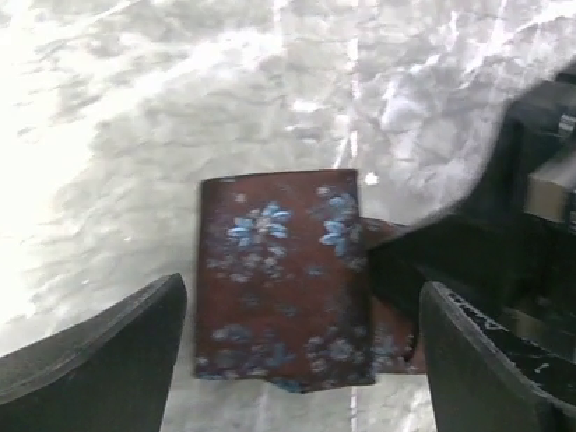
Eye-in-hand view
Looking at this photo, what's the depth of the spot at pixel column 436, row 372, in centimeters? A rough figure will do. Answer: Somewhere near 13 cm.
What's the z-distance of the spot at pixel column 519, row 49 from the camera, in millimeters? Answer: Roughly 273 mm.
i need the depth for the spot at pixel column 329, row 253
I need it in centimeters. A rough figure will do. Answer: The camera is 19 cm from the spot at pixel column 329, row 253.
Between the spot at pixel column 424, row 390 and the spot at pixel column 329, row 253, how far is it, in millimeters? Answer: That's roughly 101 mm.
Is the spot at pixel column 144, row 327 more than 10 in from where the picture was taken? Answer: nope
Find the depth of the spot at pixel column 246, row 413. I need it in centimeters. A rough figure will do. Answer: 22 cm, roughly.
